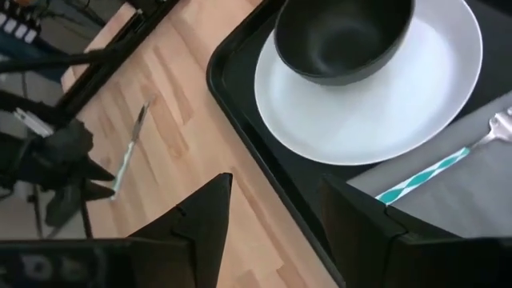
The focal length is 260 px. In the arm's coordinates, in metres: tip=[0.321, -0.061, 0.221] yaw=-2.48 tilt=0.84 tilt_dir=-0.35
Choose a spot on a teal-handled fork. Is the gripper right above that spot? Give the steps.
Teal-handled fork: pixel (433, 173)
Spot straight below the gripper: (366, 214)
Gap right in the picture ~ 0.070 m
Gap up in the picture ~ 0.038 m
Picture right, in the arm's axes = (cos(yaw), sin(yaw)) = (cos(-2.48), sin(-2.48)) = (-0.789, -0.614)
Picture up, in the arm's axes = (-sin(yaw), cos(yaw)) = (0.614, -0.789)
Move = gap right * picture right + gap up * picture up = 0.070 * (-0.789, -0.614) + 0.038 * (0.614, -0.789) = (-0.032, -0.073) m
Goal = tip + move = (0.321, -0.061) + (-0.032, -0.073) = (0.289, -0.134) m
Length of the move = sqrt((-0.032)**2 + (-0.073)**2) = 0.080 m
Lined up (within 0.02 m)? 0.080 >= 0.02, so no
